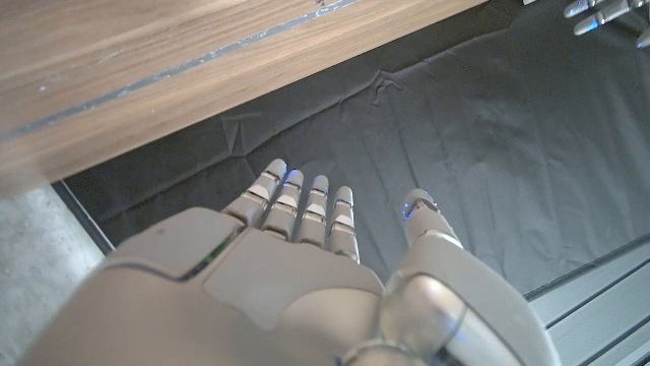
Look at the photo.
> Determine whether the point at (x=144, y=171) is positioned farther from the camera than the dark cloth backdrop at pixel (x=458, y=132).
nope
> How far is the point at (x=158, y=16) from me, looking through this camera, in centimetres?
19.2 cm
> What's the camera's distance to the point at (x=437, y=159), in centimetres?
63.3 cm
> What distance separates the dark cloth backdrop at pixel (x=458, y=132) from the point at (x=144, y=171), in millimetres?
815 mm
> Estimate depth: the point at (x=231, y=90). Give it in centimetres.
42.9 cm
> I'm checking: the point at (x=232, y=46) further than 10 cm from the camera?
yep
